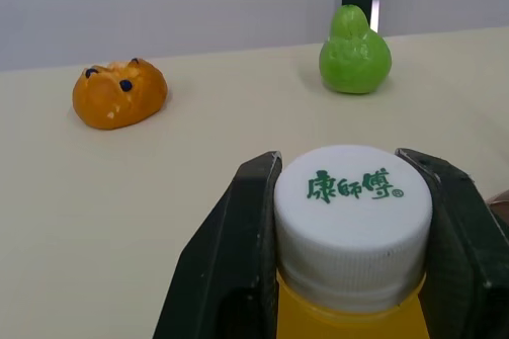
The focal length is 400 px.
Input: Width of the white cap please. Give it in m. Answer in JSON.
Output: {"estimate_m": 0.027}
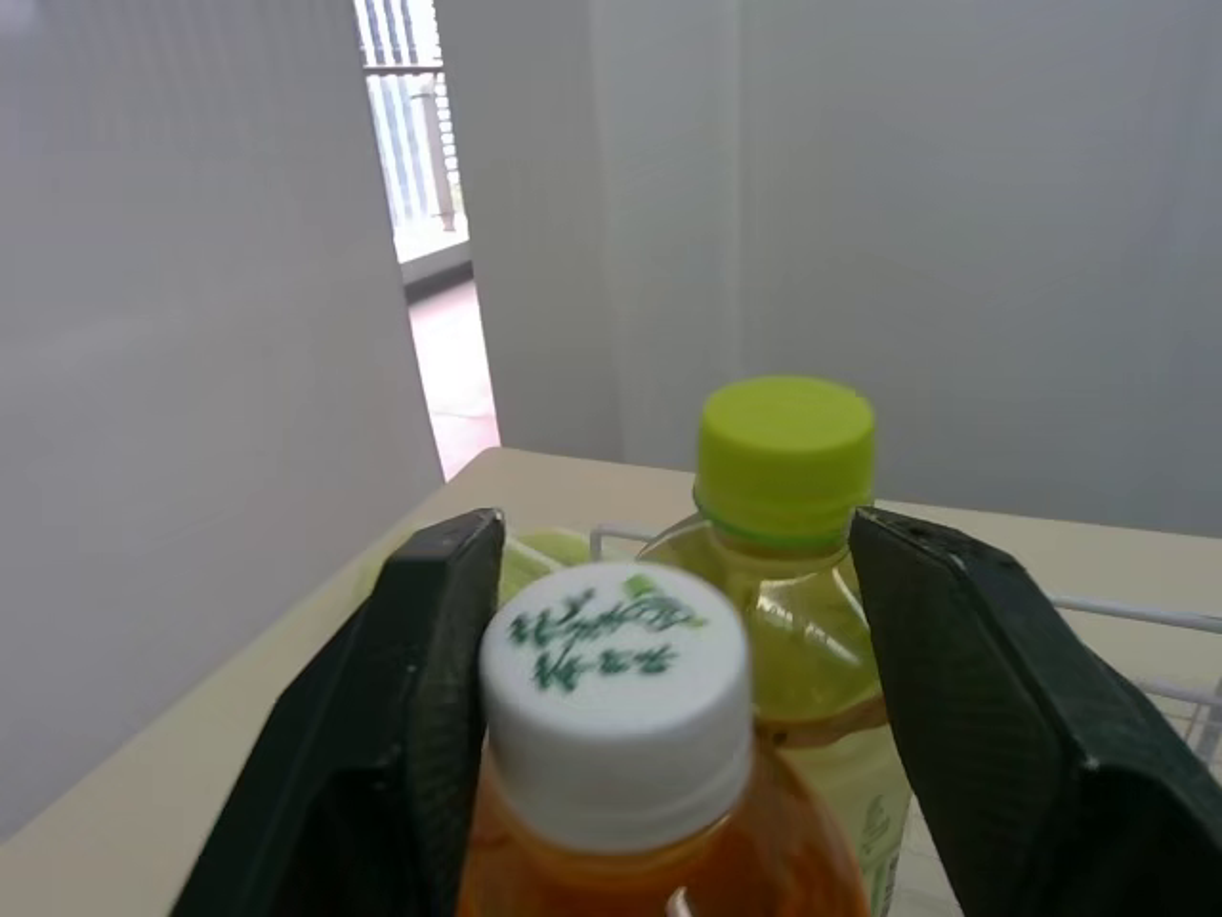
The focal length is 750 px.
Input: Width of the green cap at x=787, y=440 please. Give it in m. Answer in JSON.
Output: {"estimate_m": 0.023}
